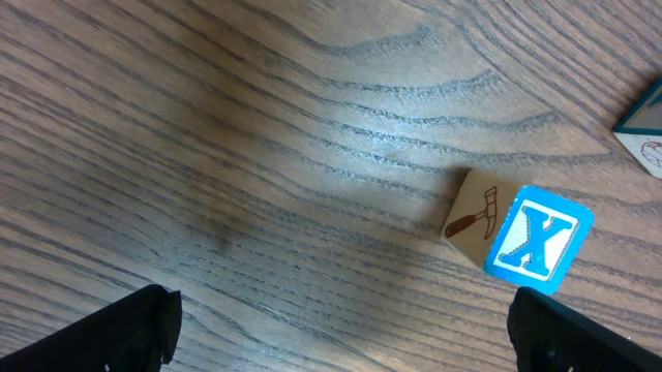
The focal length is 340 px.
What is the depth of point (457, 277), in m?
0.140
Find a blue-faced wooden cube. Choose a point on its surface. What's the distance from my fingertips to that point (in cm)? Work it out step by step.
Where the fingertips would meet: at (328, 305), depth: about 9.5 cm
Blue-faced wooden cube: at (515, 226), depth: about 10.4 cm
Ahead = object depth - fingertip depth = 10.4 - 9.5 = 0.9 cm
Right of the fingertips: about 5.8 cm
Down from the fingertips: about -2.1 cm
Straight-line distance = sqrt(ahead^2 + right^2 + down^2) = sqrt(0.9^2 + 5.8^2 + (-2.1)^2) = 6.2 cm
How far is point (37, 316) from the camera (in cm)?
12.1
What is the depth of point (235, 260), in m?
0.126
